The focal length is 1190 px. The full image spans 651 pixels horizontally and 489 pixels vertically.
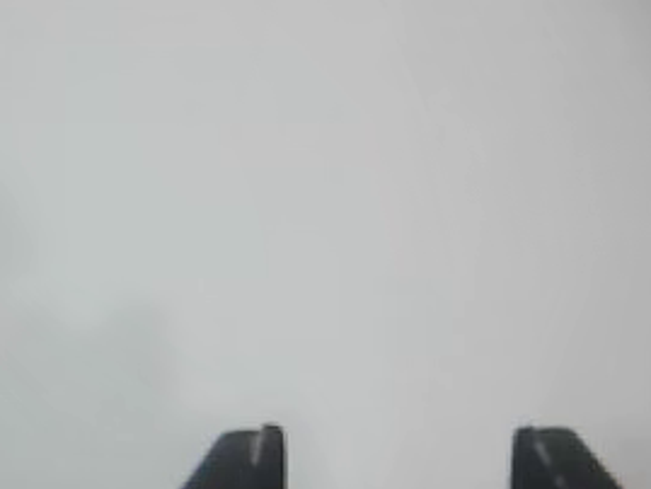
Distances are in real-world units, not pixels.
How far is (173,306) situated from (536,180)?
0.131 meters

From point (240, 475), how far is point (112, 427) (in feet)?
0.883

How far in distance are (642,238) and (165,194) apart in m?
0.162

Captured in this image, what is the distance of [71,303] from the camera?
0.390 m

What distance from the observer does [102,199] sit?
41.2 centimetres

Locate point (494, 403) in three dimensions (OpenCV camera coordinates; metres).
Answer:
(0.052, 0.048, 0.362)

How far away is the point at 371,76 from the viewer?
438 mm

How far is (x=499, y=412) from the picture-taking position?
14.19 inches

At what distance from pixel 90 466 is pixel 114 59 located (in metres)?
0.162

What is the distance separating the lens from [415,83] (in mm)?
435

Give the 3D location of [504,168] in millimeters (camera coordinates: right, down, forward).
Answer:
(62, -27, 411)

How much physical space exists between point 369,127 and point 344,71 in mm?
29

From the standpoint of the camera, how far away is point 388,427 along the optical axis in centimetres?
36.0

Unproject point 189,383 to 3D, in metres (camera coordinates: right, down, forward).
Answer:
(-0.042, 0.043, 0.372)

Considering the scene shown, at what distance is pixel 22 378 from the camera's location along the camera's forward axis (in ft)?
1.234

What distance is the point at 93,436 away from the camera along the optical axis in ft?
1.193

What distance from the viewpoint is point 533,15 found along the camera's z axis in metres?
0.451
